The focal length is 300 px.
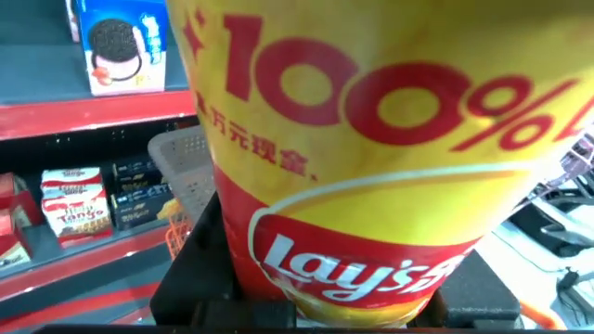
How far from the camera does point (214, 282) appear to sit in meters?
0.074

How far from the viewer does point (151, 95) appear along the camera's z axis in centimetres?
43.0

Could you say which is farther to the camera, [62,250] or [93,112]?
[62,250]

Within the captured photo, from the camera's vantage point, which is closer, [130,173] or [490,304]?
[490,304]

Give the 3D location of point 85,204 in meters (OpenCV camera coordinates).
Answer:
(-0.403, 0.075, 0.575)

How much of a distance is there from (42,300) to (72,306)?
0.300 feet

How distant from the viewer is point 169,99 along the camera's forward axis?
448mm

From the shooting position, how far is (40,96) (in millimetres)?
369

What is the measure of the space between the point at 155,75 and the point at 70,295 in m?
0.756

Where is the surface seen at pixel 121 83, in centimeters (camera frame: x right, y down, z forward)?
(-23.4, -10.8, 40.1)

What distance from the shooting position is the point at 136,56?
0.387m

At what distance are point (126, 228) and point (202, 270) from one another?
2.308ft

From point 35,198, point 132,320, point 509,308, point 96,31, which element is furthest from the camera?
point 132,320

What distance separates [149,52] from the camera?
0.392m

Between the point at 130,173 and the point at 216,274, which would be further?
the point at 130,173

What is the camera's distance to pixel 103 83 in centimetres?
39.1

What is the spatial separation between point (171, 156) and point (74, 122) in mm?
133

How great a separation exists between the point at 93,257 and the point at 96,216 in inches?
4.27

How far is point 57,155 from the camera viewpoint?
623 mm

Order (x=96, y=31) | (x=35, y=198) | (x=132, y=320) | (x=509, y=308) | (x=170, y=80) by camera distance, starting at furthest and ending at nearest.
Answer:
(x=132, y=320) → (x=35, y=198) → (x=170, y=80) → (x=96, y=31) → (x=509, y=308)

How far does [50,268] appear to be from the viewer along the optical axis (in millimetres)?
603

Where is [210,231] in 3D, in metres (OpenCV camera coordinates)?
(-0.025, 0.019, 0.086)

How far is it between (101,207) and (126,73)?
1.071 ft
